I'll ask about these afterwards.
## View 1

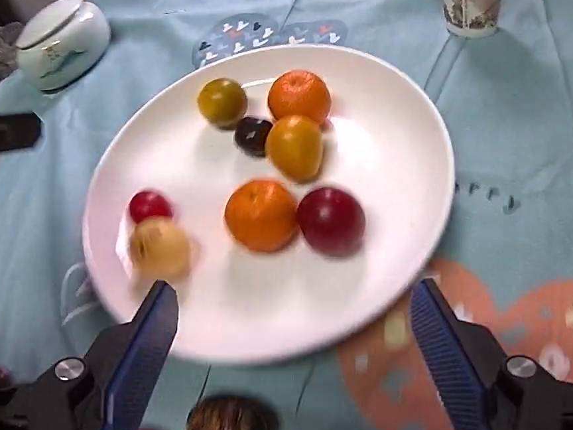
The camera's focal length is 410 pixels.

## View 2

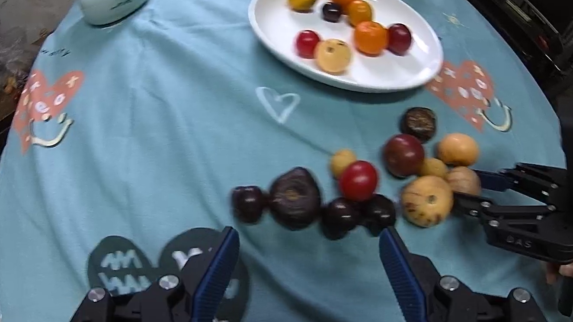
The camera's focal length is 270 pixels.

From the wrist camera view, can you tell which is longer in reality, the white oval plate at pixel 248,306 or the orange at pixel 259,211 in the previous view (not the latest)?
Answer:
The white oval plate
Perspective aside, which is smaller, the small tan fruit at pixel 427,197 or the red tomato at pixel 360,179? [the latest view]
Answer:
The red tomato
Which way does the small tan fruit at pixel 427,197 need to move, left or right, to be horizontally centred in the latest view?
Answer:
Left
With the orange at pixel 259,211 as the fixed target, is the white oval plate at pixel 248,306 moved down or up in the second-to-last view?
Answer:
Up
